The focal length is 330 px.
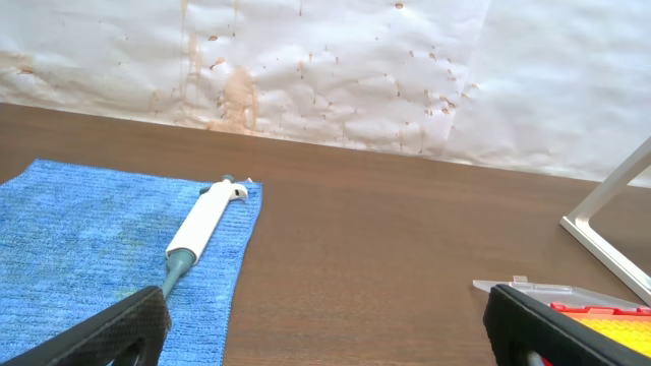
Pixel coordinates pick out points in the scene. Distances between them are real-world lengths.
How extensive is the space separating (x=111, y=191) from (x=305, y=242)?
0.802ft

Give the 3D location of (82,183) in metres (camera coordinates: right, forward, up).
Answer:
(-0.290, 0.403, 0.001)

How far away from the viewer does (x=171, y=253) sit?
1.034 feet

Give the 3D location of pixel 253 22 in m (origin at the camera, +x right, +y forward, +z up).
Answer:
(-0.102, 0.523, 0.257)

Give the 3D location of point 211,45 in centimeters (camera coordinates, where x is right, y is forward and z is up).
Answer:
(-17.5, 53.6, 22.7)

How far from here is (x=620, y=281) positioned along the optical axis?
1.293 feet

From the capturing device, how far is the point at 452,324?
0.306 metres

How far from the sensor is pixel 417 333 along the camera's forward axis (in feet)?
0.962

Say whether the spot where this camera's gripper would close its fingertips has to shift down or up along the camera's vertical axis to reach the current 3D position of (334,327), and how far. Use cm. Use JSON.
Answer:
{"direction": "down", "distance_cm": 8.9}

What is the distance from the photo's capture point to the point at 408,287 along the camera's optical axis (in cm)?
34.0

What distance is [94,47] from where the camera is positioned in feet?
1.752

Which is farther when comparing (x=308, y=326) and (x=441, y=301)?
(x=441, y=301)

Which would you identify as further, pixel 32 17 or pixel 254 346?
pixel 32 17

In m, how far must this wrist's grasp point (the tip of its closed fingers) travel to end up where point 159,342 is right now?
0.048

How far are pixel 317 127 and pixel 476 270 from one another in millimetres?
356

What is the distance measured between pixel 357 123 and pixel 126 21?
411 millimetres

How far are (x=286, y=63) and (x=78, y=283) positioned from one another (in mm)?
424

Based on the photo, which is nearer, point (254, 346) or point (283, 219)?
point (254, 346)

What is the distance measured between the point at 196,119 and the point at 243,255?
34.6 centimetres

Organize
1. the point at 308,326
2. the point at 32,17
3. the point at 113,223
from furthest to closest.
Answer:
the point at 32,17 > the point at 113,223 > the point at 308,326

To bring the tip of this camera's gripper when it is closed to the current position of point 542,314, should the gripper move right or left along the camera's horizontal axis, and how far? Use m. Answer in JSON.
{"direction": "right", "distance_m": 0.049}

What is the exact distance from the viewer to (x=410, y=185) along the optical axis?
0.532 m

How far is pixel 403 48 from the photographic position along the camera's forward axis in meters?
0.544

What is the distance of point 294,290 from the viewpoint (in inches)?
12.42

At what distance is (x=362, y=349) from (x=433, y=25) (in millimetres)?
493

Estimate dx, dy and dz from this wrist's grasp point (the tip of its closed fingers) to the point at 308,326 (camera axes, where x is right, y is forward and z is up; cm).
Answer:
(-0.8, 18.7, -8.7)

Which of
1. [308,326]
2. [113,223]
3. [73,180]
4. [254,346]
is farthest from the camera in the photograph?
[73,180]
